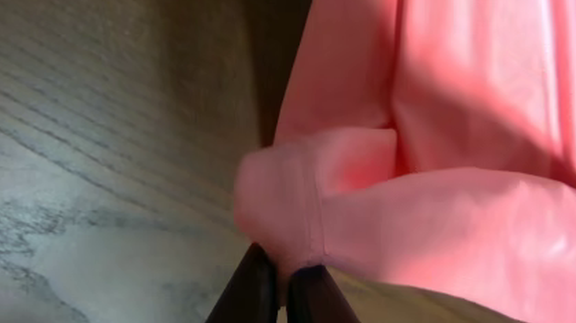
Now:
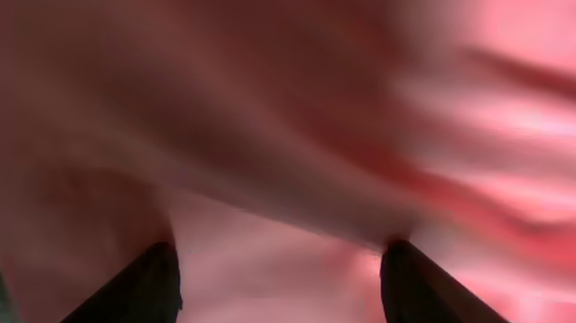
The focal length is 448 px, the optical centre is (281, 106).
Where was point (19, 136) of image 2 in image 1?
[312, 42]
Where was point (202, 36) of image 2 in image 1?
[384, 31]
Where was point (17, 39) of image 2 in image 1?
[328, 9]
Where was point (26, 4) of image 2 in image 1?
out of view
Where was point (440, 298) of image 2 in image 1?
on the gripper
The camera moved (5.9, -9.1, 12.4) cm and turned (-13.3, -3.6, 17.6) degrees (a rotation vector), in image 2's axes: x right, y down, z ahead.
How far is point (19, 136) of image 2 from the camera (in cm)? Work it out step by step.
Match in image 1: (312, 42)
Lens distortion: small
With the camera's turn undone = (312, 42) rotated by (13.3, 3.6, -17.6) degrees = (304, -80)
Parallax in x = 304 - 19 = 285 px
Pixels from centre = 304 - 281 = 23 px
Depth = (focal length * move right - pixels from centre * move ahead) / parallax = (448 * 5.9 - 23 * 12.4) / 285 = (2643.2 - 285.2) / 285 = 2358 / 285 = 8.3 cm
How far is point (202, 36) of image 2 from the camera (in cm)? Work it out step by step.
Match in image 1: (384, 31)
Lens distortion: small
With the camera's turn undone = (384, 31) rotated by (13.3, 3.6, -17.6) degrees = (376, -119)
Parallax in x = 376 - 202 = 174 px
Pixels from centre = 376 - 281 = 95 px
Depth = (focal length * move right - pixels from centre * move ahead) / parallax = (448 * 5.9 - 95 * 12.4) / 174 = (2643.2 - 1178) / 174 = 1465.2 / 174 = 8.4 cm
